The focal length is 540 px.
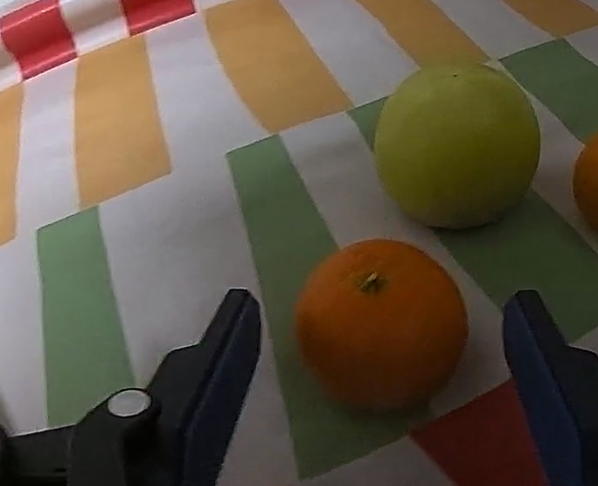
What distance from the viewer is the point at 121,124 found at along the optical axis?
21.3 centimetres

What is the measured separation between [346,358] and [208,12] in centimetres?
20.7

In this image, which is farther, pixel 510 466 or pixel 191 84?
pixel 191 84

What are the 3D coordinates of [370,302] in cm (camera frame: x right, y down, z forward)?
(1.5, 1.3, 11.5)

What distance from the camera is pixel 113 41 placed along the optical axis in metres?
0.253

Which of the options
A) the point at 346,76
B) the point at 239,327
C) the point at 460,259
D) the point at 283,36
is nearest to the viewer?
the point at 239,327

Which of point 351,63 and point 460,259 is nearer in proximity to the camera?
point 460,259

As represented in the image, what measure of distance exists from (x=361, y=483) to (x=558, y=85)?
0.543 ft

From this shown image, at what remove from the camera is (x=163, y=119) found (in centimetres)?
21.1

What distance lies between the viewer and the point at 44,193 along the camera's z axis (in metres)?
0.198

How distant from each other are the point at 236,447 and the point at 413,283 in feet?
0.207

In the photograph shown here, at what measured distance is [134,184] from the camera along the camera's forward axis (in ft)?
0.631

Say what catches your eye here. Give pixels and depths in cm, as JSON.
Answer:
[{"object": "bigger green apple", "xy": [457, 144], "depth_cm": 13.6}, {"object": "striped cloth", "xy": [125, 129], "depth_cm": 21.1}]

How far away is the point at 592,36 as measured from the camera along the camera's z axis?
20.5cm

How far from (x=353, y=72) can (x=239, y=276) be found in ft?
0.331

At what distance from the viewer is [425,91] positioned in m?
0.140

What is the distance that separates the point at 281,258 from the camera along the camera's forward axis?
0.165 m

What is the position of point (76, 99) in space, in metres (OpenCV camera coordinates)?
(-0.106, -0.063, 0.231)
